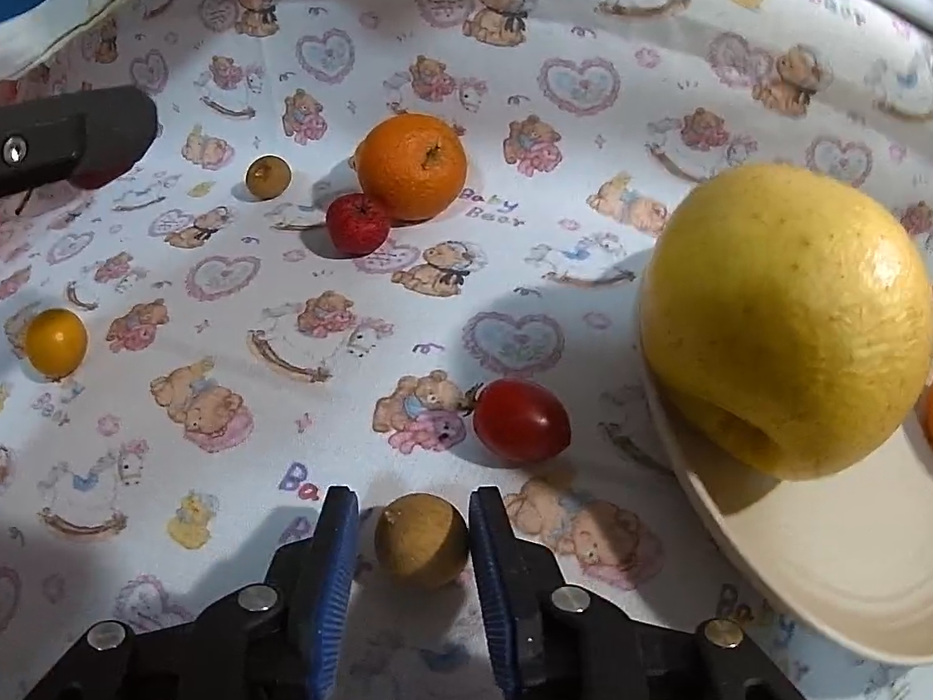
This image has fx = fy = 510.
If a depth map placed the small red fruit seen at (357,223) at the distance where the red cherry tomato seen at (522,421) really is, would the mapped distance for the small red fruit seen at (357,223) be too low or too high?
too low
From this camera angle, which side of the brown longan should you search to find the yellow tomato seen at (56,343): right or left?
left
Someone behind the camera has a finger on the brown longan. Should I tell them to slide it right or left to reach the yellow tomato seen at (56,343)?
left
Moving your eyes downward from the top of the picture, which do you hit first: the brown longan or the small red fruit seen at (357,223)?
the small red fruit
